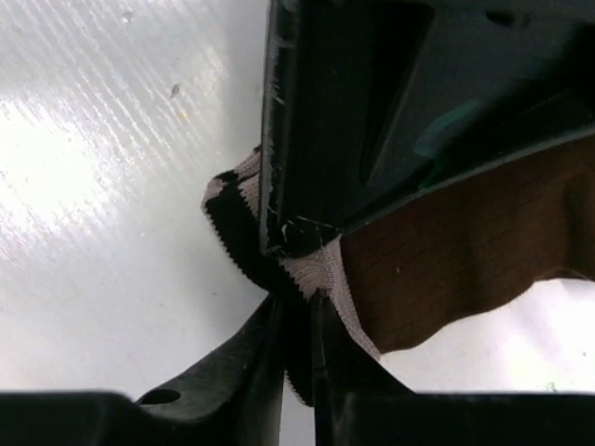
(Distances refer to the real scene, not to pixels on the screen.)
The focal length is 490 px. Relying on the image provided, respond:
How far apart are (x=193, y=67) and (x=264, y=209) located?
0.06 m

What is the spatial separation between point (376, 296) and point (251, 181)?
56mm

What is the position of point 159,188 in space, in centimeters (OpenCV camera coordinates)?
(-4.0, -1.0, 14.7)

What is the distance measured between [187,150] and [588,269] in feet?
0.45

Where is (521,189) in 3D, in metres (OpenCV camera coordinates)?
(0.072, -0.011, 0.155)

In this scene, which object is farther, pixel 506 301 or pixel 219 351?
pixel 506 301

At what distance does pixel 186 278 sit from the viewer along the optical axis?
15.1cm

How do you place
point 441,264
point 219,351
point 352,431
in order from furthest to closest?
point 441,264 > point 219,351 > point 352,431

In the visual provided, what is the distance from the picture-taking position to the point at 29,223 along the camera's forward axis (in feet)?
0.46

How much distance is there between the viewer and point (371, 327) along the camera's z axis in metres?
0.16

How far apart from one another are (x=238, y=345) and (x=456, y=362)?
102mm

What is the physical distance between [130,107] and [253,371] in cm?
9.0

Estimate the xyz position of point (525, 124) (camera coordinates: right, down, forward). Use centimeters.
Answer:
(4.5, -1.9, 9.5)

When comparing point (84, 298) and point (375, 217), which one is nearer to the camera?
point (375, 217)

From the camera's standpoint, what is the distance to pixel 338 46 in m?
0.08

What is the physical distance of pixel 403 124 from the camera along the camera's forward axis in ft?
0.31

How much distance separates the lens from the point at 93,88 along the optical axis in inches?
5.51

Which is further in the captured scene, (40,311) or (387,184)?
(40,311)

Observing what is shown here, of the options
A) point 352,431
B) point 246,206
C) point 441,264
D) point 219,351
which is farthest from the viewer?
point 441,264

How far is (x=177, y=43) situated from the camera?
0.467ft

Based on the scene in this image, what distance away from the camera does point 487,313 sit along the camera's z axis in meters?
0.17

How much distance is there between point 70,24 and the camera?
0.14m
